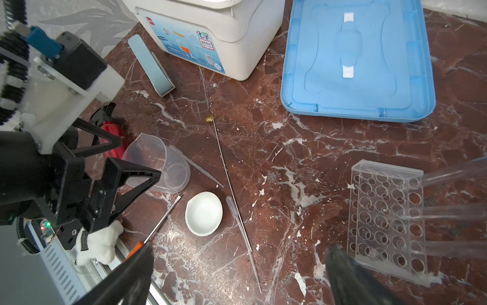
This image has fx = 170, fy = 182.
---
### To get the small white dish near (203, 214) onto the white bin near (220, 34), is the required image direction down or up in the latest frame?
up

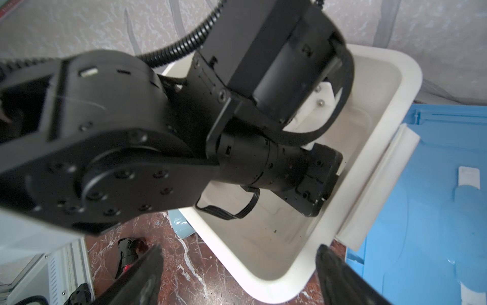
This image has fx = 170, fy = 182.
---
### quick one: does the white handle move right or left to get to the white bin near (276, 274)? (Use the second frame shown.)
left

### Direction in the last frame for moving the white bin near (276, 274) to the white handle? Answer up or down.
up

